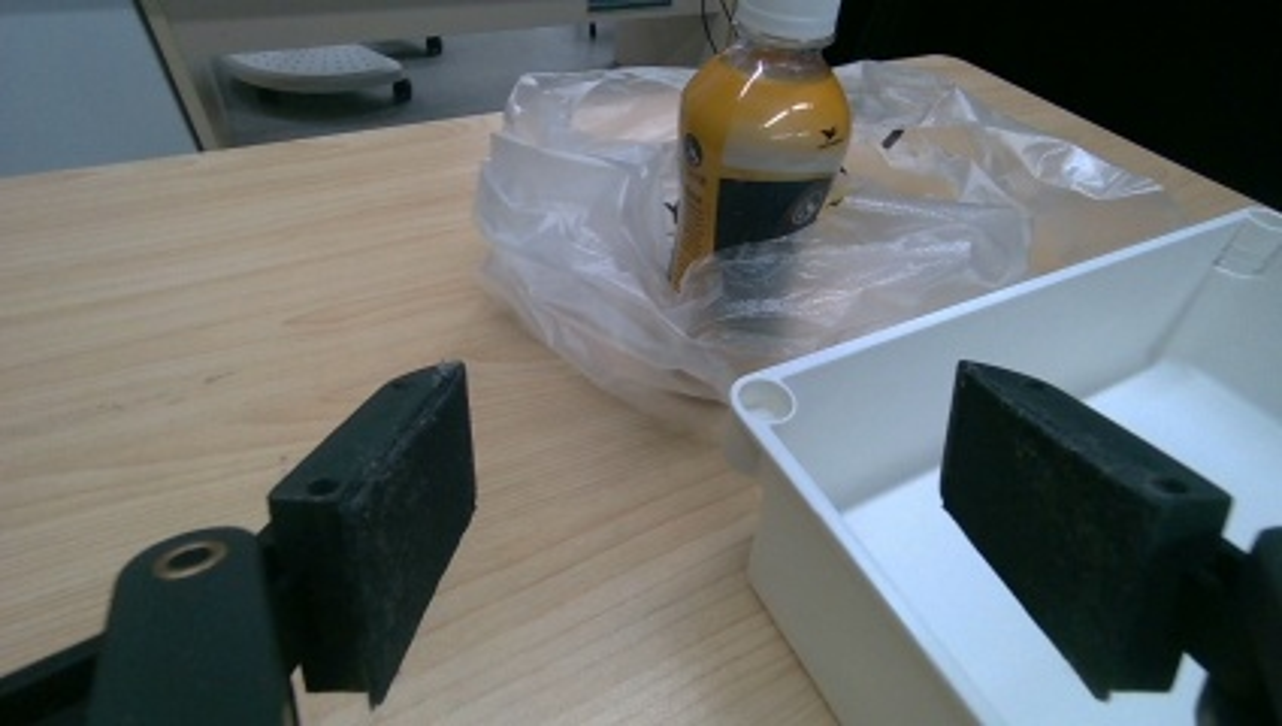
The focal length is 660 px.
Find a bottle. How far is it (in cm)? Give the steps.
Position in the image: (763, 134)
Opposite edges: (681, 140), (844, 151)
Apparent span = sqrt((844 - 681)**2 + (151 - 140)**2) = 163 px
Real span ~ 5.3 cm
Depth = focal length * real span / apparent span = 660 * 5.3 / 163 = 21.5 cm
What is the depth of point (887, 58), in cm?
143.1
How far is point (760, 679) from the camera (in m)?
0.21
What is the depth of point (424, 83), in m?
1.89
